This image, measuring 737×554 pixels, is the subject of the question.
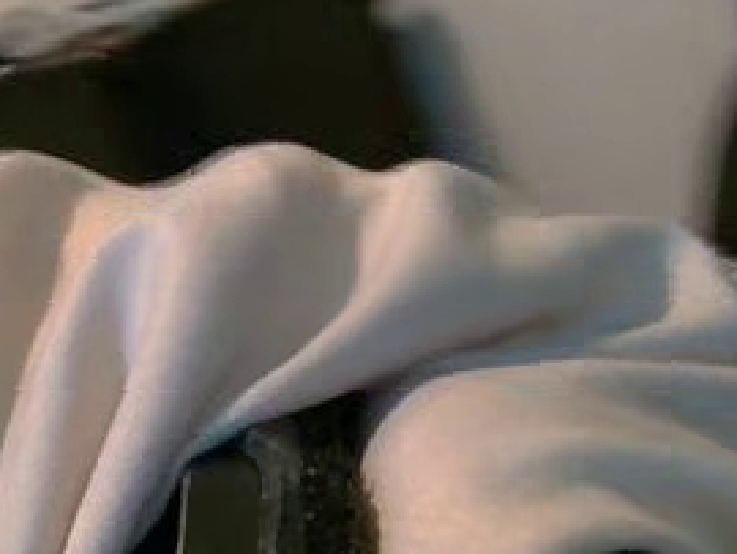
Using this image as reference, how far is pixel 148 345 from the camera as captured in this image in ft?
0.281

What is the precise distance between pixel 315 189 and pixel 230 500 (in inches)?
1.68

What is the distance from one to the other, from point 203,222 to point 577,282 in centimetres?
3.8

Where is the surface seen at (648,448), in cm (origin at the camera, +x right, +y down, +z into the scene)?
(2.0, 1.3, 8.3)

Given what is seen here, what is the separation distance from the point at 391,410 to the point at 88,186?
0.049 metres

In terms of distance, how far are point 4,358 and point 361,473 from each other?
0.036 meters

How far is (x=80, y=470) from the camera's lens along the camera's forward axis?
0.078 metres

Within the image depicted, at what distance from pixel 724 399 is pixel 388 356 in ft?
0.107

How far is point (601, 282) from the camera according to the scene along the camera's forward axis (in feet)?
0.374

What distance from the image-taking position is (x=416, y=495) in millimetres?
72

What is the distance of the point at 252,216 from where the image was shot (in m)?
0.099

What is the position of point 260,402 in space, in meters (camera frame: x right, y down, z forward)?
(-0.008, 0.009, 0.082)

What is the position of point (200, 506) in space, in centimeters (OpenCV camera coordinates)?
(-1.1, 1.5, 7.1)

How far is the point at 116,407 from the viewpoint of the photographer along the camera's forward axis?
0.084 metres

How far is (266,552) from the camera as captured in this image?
6.7 centimetres

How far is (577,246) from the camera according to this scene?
4.52 inches

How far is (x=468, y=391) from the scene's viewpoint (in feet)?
0.296

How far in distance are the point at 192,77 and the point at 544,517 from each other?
2.703 feet
